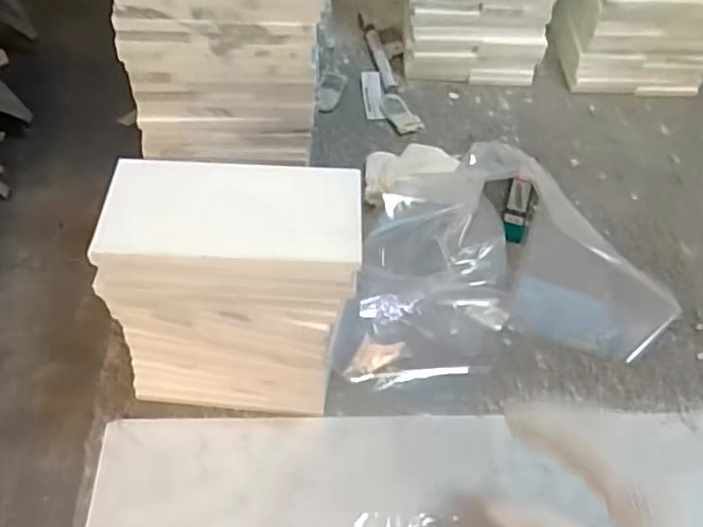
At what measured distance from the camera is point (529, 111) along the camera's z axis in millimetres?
755

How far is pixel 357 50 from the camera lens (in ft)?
2.682

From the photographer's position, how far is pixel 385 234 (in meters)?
0.574

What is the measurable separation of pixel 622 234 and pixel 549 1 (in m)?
0.264

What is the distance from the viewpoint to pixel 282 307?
400 mm

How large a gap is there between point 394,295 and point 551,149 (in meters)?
0.290

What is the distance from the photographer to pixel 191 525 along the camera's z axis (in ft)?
1.479

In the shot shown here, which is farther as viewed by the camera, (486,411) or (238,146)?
(238,146)

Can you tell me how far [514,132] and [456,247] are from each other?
0.198m

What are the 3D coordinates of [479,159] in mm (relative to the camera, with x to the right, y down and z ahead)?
(124, -101, 629)

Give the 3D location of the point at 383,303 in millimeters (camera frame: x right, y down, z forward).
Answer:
(27, 34, 547)

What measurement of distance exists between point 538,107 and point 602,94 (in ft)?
0.295

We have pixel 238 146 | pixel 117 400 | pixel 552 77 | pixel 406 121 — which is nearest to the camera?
pixel 117 400

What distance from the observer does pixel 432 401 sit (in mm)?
527

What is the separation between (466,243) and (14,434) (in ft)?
3.620

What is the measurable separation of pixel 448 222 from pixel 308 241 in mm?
267

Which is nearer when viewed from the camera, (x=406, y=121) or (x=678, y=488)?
(x=678, y=488)

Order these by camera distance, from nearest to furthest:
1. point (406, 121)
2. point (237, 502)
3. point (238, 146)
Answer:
point (237, 502)
point (238, 146)
point (406, 121)

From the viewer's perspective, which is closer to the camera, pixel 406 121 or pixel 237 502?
pixel 237 502

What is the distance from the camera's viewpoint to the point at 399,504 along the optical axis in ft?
1.534

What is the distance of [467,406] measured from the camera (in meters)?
0.526

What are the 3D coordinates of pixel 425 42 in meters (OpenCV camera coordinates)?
(0.084, -0.252, 0.737)

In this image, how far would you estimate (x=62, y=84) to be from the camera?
1.994 meters
